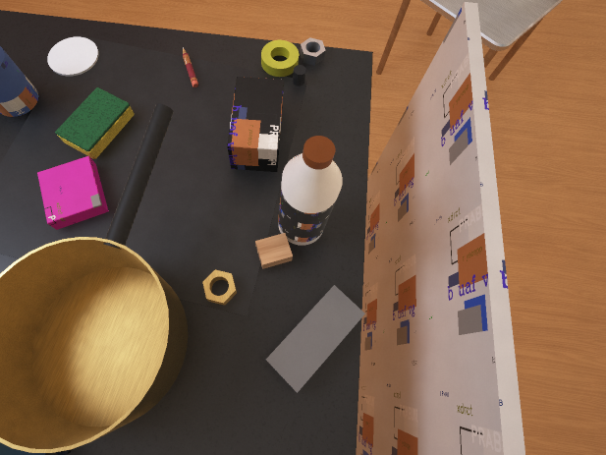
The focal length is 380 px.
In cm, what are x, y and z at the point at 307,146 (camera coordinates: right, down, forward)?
(0.3, -7.7, 35.7)

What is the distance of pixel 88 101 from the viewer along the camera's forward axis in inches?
21.52

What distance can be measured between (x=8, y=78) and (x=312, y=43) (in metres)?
0.475

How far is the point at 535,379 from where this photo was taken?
1.404m

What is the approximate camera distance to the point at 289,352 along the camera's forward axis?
45.7cm

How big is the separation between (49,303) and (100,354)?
96mm

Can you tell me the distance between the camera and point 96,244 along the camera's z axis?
15.91 inches

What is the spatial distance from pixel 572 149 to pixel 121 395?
6.507 ft

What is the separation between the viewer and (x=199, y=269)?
506mm

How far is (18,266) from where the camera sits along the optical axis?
0.379 metres

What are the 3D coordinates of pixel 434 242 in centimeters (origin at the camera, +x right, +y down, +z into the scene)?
(19.4, 2.1, 58.9)

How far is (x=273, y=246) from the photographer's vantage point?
1.654 ft

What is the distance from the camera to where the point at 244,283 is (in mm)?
506

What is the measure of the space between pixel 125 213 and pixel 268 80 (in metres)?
0.289

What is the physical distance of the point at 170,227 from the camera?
20.56 inches

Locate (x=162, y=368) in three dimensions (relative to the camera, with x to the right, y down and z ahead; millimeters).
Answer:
(-139, 137, 367)
